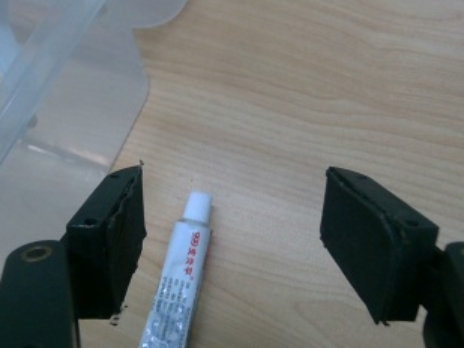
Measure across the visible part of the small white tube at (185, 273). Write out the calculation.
Actual size: about 2.0 cm
Endpoints: (163, 267), (200, 278)
Apparent size = sqrt((200 - 163)^2 + (278 - 267)^2) = 39 px
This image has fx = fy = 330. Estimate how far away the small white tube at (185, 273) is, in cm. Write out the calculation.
Depth = focal length * actual size / apparent size = 330 * 2.0 / 39 = 16.9 cm
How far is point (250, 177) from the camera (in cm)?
19.9
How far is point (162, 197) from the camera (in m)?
0.199
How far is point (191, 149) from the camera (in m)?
0.208
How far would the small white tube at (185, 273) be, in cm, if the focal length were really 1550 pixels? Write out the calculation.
Depth = focal length * actual size / apparent size = 1550 * 2.0 / 39 = 79.5 cm
